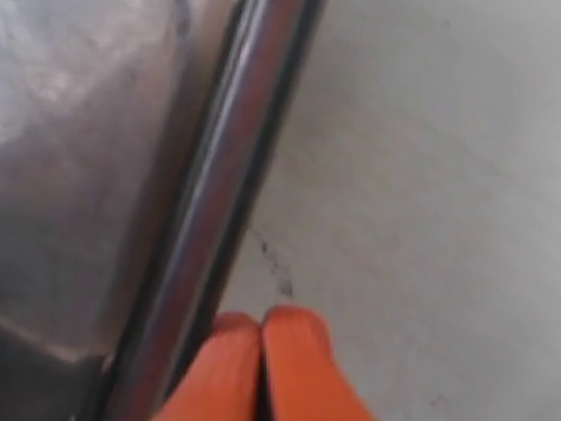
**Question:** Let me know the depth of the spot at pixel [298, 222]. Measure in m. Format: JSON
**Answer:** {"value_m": 0.18}

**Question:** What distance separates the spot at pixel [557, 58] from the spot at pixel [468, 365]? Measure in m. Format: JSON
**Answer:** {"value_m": 0.07}

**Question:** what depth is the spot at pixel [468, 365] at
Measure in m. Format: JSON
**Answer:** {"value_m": 0.18}

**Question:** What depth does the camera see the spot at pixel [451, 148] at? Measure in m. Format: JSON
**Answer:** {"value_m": 0.17}

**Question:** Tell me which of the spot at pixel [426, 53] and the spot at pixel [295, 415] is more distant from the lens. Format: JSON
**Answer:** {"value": "spot at pixel [426, 53]"}

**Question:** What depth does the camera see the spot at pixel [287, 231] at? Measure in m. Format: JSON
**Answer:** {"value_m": 0.18}

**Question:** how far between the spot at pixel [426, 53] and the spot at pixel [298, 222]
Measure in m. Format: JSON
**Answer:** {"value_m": 0.05}

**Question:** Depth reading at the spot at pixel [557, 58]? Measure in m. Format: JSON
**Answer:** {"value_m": 0.17}

